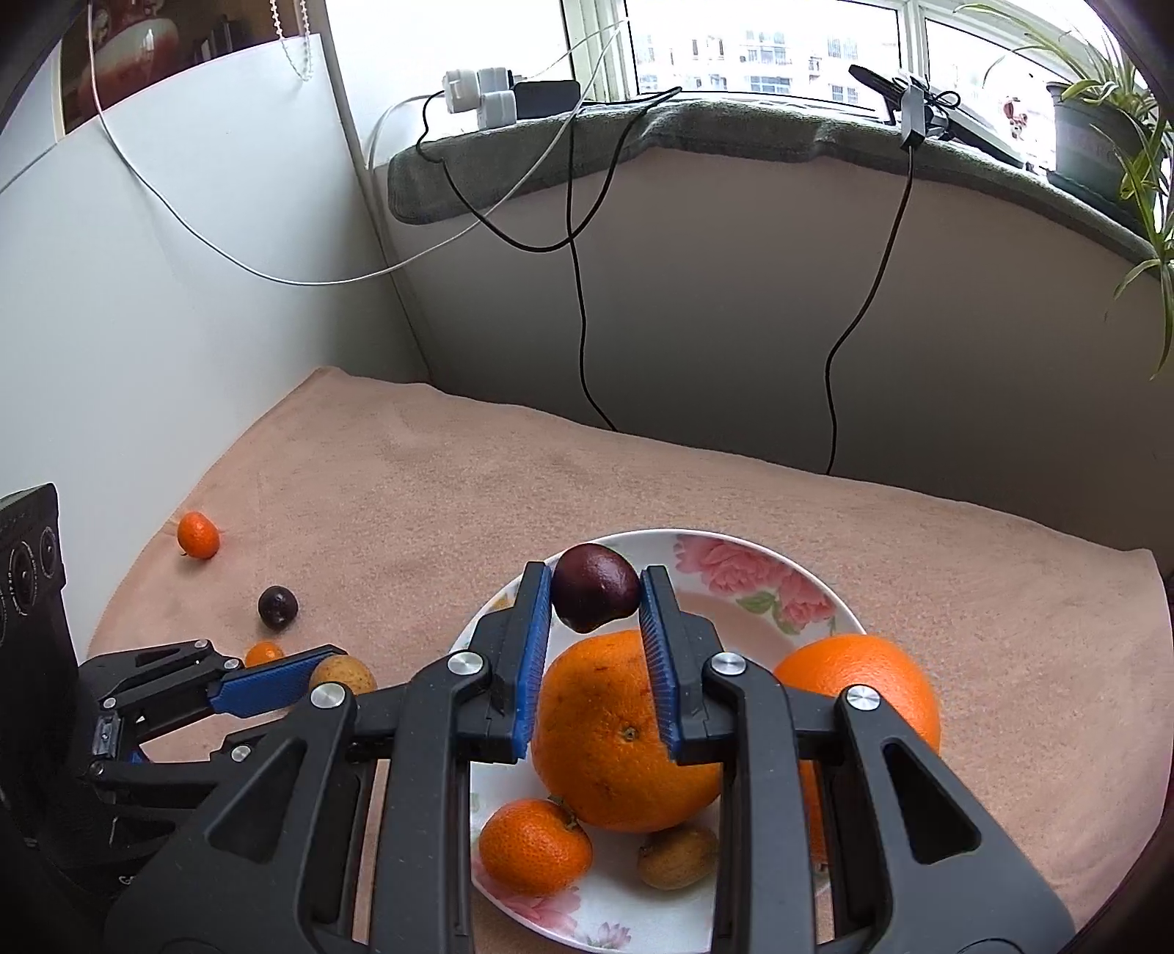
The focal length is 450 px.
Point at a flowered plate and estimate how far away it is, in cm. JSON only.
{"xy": [764, 604], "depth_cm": 17.5}
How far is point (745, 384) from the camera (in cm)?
37.3
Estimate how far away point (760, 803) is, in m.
0.045
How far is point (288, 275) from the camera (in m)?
0.362
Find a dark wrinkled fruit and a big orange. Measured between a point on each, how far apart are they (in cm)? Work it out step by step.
Dark wrinkled fruit: pixel (596, 584), depth ≈ 11.2 cm
Big orange: pixel (596, 750), depth ≈ 11.2 cm
Offset across the image ≈ 5.3 cm
Depth offset = 11.2 − 11.2 = 0.0 cm
Straight-line distance = √(offset across the image² + depth offset²) = √(5.3² + 0.0²) = 5.3 cm
